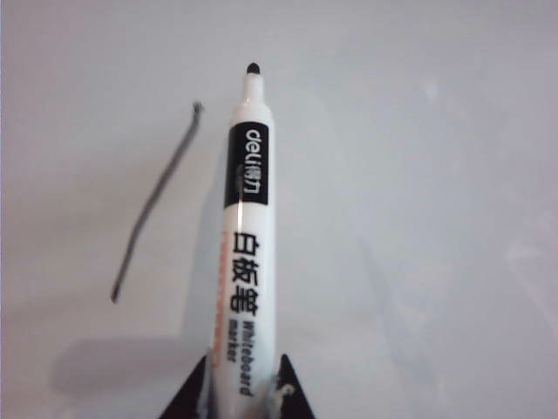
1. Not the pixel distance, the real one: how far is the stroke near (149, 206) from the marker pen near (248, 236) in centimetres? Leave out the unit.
12.3
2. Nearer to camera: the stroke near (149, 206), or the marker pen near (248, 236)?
marker pen
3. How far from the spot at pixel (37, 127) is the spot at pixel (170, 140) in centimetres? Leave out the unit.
8.0
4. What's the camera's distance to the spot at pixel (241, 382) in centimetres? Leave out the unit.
8.9
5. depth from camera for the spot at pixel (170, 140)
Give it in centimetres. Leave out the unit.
19.6
